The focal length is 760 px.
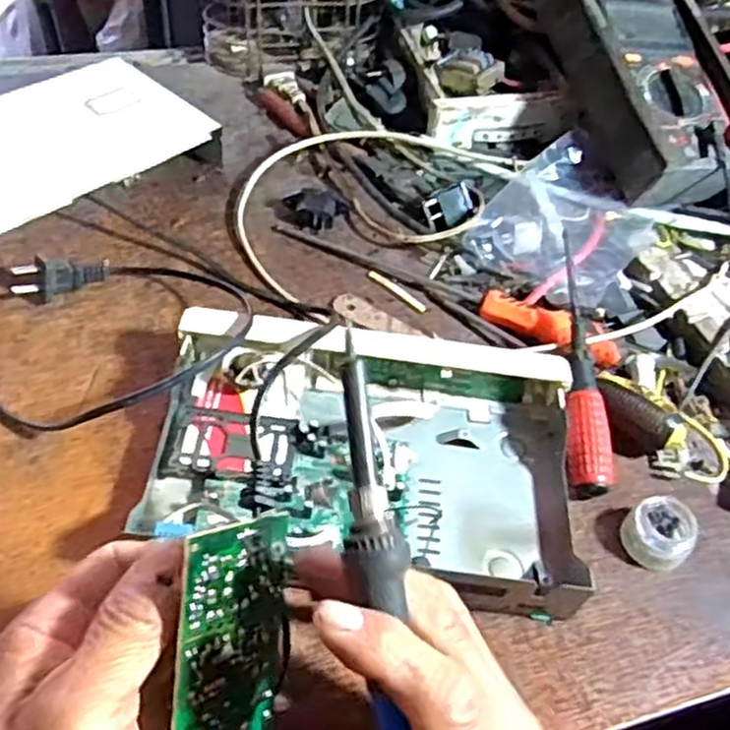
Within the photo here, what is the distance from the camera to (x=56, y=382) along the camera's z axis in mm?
433

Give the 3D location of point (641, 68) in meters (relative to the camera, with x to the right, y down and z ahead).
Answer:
(0.210, -0.224, 0.574)

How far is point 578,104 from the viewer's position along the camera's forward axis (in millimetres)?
611

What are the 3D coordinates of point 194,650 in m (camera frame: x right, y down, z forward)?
(-0.056, 0.093, 0.248)

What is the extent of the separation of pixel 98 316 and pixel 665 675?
1.217 feet

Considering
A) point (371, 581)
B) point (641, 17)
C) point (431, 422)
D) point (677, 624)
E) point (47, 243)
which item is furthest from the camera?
point (641, 17)

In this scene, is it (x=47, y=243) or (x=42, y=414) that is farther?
(x=47, y=243)

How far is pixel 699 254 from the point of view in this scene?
1.763 ft

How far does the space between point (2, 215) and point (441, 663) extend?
39.4 centimetres

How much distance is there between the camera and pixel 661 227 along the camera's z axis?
0.55 m

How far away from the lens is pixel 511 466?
0.43 m

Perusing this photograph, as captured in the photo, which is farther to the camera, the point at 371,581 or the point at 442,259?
the point at 442,259

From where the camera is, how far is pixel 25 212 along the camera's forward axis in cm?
48.0

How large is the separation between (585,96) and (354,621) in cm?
48.7

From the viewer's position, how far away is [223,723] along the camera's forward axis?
0.26 meters

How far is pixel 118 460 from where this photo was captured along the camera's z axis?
1.323 feet

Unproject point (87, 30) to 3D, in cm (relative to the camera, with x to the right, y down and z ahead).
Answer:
(-65.4, -78.6, 178.6)

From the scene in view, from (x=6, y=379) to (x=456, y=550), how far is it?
267 millimetres

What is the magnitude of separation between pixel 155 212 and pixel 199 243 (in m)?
0.04

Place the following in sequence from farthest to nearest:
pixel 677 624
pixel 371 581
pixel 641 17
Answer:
pixel 641 17 → pixel 677 624 → pixel 371 581

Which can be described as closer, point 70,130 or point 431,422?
point 431,422

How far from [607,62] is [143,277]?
0.36 metres

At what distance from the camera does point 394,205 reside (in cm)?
56.5
